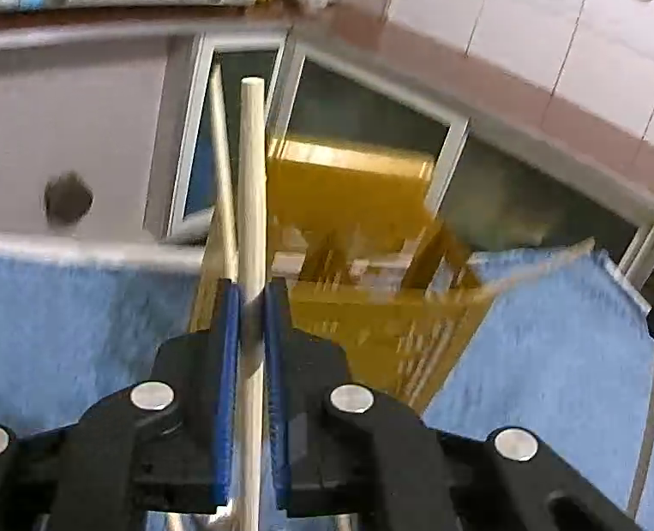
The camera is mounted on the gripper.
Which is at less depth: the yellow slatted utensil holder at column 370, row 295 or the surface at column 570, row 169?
the yellow slatted utensil holder at column 370, row 295
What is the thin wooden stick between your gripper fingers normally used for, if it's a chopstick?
A chopstick is normally used as one of a pair for picking up food.
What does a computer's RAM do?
RAM temporarily holds the data and programs a computer is currently using so it can reach them quickly.
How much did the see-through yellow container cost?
I can't tell what the container cost just from looking at it.
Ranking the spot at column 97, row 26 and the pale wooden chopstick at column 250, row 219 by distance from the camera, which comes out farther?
the spot at column 97, row 26
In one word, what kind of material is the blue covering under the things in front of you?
Fabric
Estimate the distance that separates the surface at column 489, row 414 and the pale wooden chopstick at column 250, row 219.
about 0.336 m
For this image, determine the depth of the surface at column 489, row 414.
about 0.396 m
